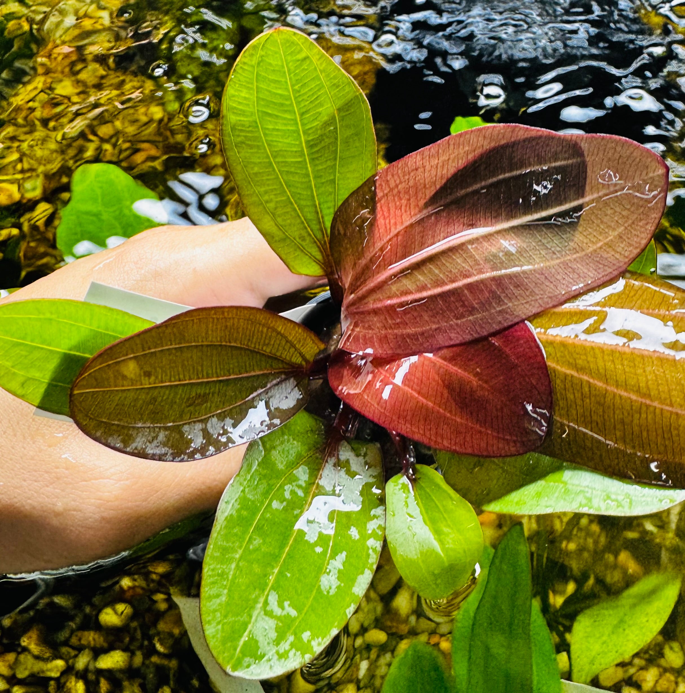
(1) How much is the width of the maroon leaf at (489, 233)?
a) 7.0 centimetres
b) 4.4 centimetres
Solution: b
(2) Guess the length of the olive green leaf at (289, 549).
a) 18.0 centimetres
b) 3.7 centimetres
c) 6.3 centimetres
d) 10.6 centimetres
Solution: c
(3) I'm about to grab the olive green leaf at (289, 549). How wide is it?
a) 3.9 centimetres
b) 8.2 centimetres
c) 17.0 centimetres
Solution: a
(4) How long is the maroon leaf at (489, 233), measured along its longest visible side?
a) 2.7 centimetres
b) 4.6 centimetres
c) 7.9 centimetres
Solution: c
